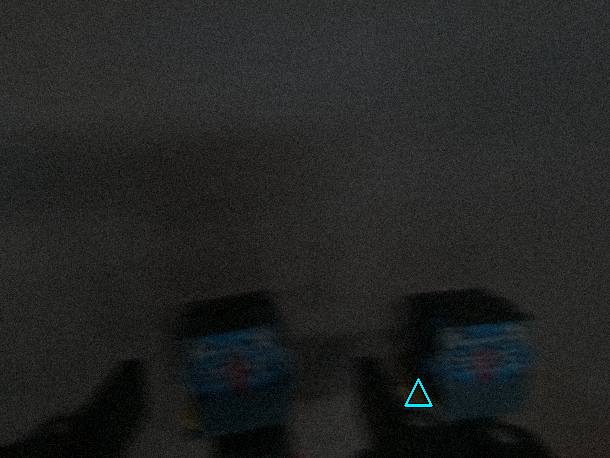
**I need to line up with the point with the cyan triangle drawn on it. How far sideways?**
6.4 cm right

